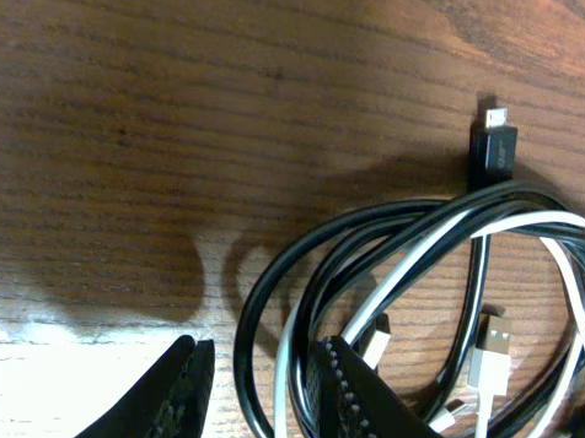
Please determine whether the white USB plug near (492, 347) is closer to the camera than the spot at (264, 118). Format: JSON
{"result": false}

What is the distance between the camera and the black plug near (494, 139)? Measure in inches. Format: JSON
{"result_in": 4.6}

Please determine how far apart the black plug near (494, 139) and the spot at (223, 156) are. Measure in inches. Format: JSON
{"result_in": 3.0}

Depth of the spot at (65, 21) from the viewer? Measure in inches. Format: JSON
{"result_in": 3.0}

How far apart, point to point, are the spot at (65, 21) and the white USB plug near (492, 347)? Measure in inches. Format: JSON
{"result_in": 6.2}

